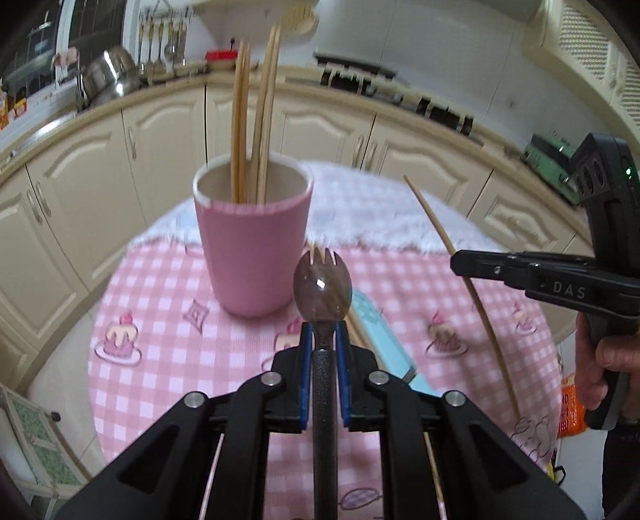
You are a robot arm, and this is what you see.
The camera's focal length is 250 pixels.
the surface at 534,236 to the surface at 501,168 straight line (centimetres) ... 27
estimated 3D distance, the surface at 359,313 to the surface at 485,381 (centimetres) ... 15
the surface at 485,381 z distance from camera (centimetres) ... 19
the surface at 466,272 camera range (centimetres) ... 16
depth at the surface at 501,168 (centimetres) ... 58
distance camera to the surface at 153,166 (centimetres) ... 87
